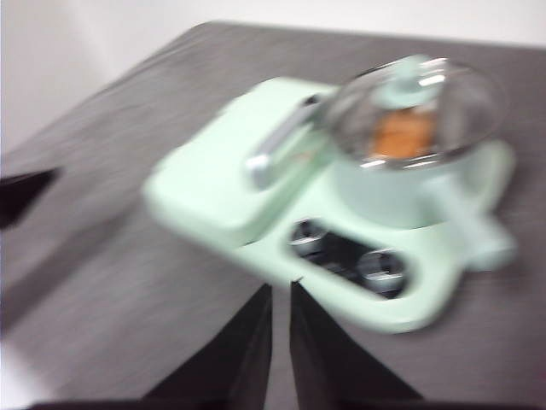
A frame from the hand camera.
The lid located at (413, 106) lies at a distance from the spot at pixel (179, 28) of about ninety-seven centimetres.
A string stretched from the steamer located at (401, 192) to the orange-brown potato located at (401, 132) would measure six centimetres.
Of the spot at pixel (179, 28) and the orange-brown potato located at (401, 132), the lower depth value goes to the orange-brown potato located at (401, 132).
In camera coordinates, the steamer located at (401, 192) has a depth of thirty-four centimetres.
